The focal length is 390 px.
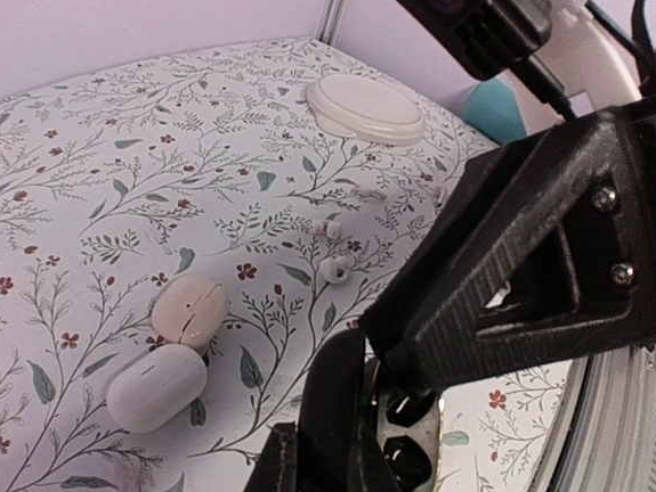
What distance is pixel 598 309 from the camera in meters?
0.091

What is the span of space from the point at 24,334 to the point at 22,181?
0.176 m

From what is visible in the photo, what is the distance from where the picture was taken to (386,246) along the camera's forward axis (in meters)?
0.366

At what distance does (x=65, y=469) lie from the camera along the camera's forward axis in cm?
16.4

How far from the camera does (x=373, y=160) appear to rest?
1.537 feet

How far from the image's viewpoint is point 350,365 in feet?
0.318

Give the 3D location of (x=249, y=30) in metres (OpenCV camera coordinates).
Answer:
(-0.149, -0.414, 0.657)

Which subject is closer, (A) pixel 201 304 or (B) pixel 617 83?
(B) pixel 617 83

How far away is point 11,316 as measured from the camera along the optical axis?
21.3 cm

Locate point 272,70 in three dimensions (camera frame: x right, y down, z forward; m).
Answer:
(-0.092, -0.292, 0.595)

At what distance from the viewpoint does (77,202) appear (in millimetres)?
300

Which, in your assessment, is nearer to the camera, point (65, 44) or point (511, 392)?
point (511, 392)

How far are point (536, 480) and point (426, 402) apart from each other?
0.225m

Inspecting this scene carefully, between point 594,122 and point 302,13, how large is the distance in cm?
80.0

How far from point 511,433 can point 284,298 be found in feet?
0.685

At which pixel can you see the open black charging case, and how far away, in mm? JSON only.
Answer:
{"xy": [334, 424], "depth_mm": 85}

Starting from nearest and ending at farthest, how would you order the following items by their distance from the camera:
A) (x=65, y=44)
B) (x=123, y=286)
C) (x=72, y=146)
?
(x=123, y=286) → (x=72, y=146) → (x=65, y=44)

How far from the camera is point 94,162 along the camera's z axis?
339mm
